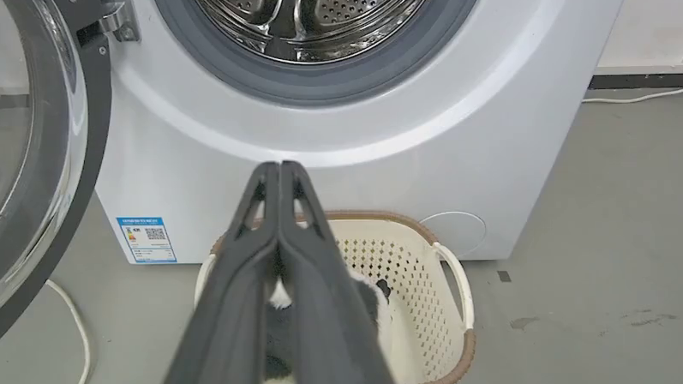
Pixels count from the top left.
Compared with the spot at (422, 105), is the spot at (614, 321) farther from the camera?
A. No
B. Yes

B. Yes

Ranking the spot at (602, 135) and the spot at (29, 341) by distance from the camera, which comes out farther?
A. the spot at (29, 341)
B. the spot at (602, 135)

B. the spot at (602, 135)

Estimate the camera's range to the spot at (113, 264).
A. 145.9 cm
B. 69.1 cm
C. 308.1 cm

B. 69.1 cm

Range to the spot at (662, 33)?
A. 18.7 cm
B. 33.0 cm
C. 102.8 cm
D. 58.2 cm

C. 102.8 cm

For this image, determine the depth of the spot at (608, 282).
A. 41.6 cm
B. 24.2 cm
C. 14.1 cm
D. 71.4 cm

D. 71.4 cm

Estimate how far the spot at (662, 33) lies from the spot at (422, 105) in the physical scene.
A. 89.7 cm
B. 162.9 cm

A. 89.7 cm

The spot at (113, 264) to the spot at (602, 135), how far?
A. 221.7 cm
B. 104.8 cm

B. 104.8 cm

